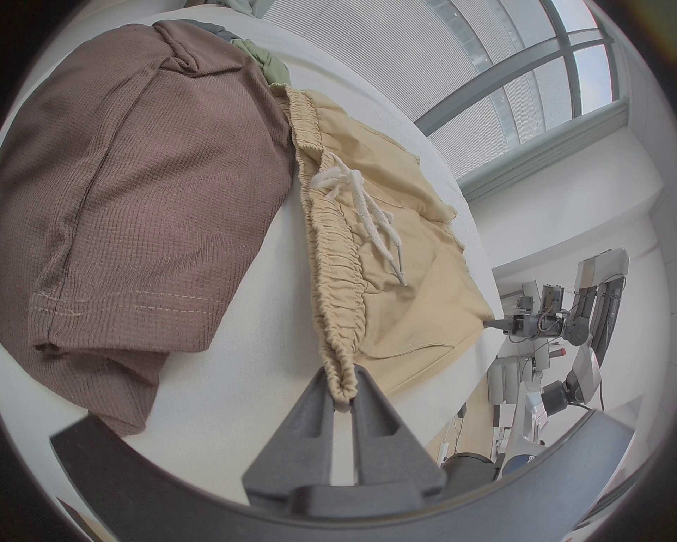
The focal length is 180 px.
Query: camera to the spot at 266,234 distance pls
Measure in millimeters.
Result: Roughly 137 mm
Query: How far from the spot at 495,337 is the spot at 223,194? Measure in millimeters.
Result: Roughly 869 mm
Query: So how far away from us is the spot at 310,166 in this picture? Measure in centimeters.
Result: Roughly 14.2 cm
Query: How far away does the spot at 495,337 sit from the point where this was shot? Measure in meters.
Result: Roughly 0.544 m
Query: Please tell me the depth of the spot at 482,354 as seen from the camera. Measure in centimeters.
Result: Roughly 38.8 cm
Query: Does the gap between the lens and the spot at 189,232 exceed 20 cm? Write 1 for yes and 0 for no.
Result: 0
